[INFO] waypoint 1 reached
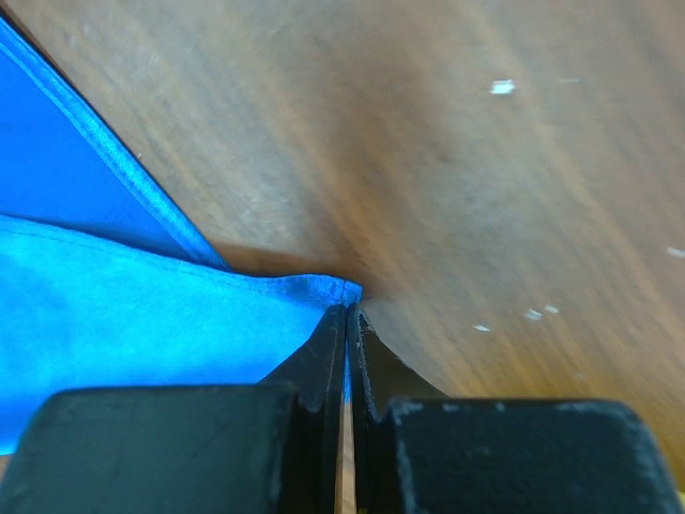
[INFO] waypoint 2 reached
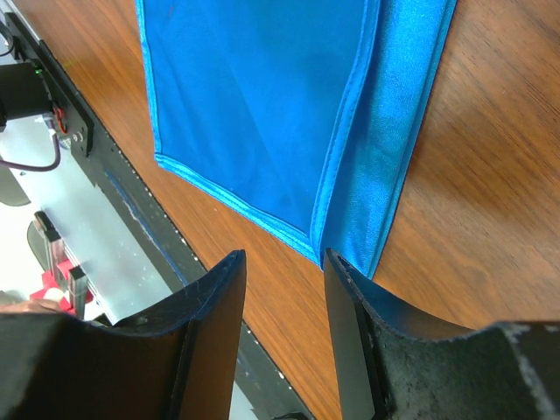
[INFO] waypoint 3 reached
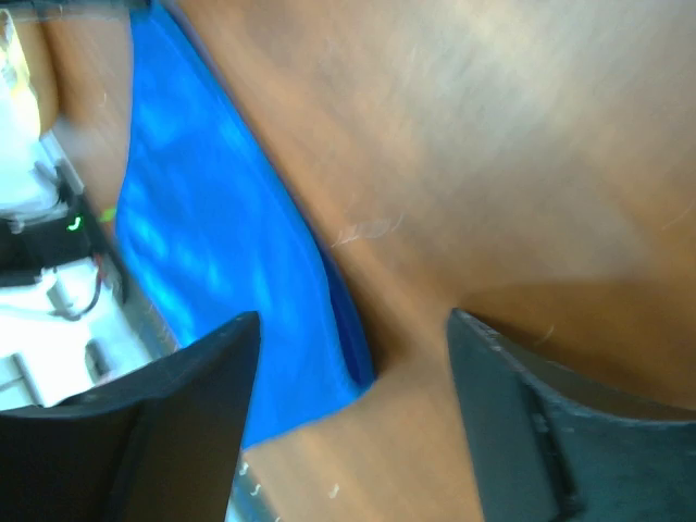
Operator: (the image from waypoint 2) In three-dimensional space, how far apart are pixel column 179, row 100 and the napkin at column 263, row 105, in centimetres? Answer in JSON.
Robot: {"value_cm": 9.5}
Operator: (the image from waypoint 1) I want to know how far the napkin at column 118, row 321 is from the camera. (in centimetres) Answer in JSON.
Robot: {"value_cm": 16.3}
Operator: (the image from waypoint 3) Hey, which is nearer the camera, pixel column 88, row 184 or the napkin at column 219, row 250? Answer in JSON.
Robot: {"value": "napkin at column 219, row 250"}
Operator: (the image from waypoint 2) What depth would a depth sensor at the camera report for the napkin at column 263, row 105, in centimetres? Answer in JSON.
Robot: {"value_cm": 22.4}
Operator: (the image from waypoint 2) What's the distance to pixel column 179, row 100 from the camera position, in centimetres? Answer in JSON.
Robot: {"value_cm": 28.1}
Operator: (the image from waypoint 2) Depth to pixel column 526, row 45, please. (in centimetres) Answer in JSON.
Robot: {"value_cm": 12.8}
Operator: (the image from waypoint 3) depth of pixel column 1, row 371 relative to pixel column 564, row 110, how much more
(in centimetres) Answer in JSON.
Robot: {"value_cm": 201.0}
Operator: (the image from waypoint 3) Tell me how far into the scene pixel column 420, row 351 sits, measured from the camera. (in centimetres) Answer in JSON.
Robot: {"value_cm": 17.4}
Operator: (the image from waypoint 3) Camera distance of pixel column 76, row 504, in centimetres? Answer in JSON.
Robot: {"value_cm": 5.8}
